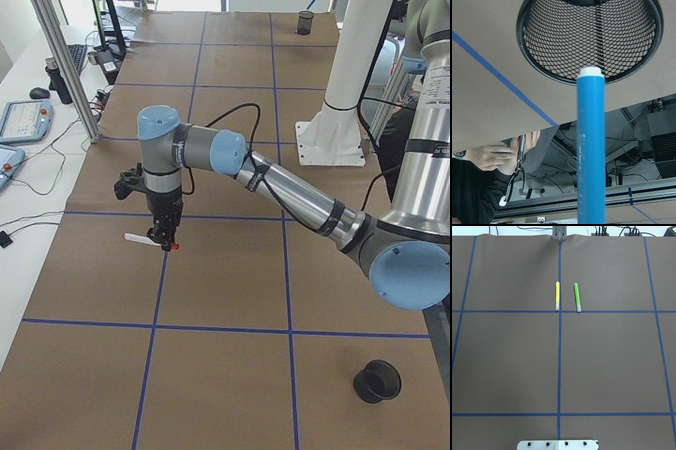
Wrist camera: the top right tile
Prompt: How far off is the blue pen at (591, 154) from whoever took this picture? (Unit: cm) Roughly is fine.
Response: 13

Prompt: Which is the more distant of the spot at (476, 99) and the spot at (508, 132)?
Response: spot at (508, 132)

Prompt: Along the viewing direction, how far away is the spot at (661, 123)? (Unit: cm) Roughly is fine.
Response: 155

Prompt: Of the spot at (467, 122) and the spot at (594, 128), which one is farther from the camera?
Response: spot at (467, 122)

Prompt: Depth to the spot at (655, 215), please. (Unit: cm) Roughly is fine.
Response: 106

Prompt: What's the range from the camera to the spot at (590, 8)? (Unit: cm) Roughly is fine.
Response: 25

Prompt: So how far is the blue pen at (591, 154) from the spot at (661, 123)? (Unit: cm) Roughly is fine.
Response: 153

